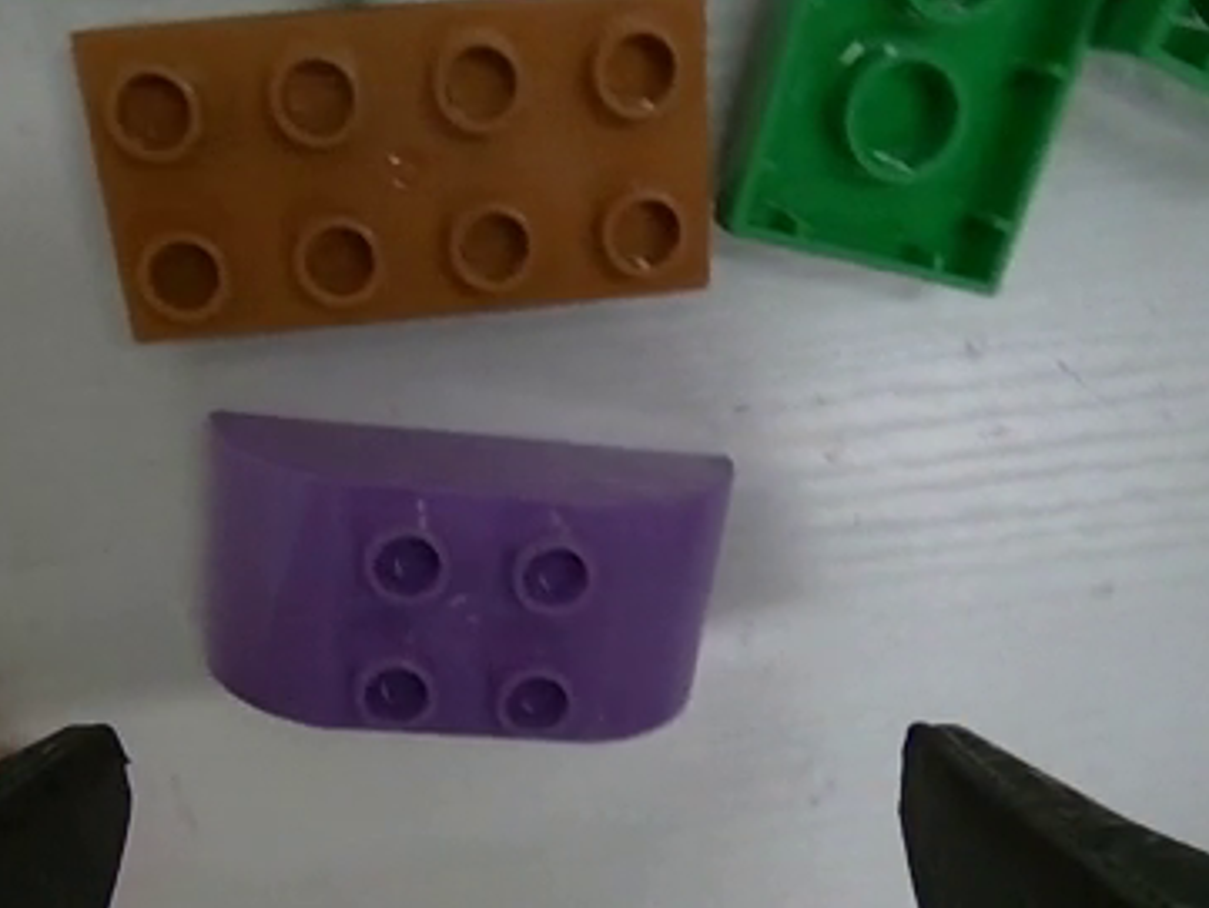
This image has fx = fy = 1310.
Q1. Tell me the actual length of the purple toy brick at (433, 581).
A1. 6.0 cm

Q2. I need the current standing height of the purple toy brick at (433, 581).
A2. 2.3 cm

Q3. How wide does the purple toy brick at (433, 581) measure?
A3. 3.5 cm

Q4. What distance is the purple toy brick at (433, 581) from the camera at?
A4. 14.5 cm

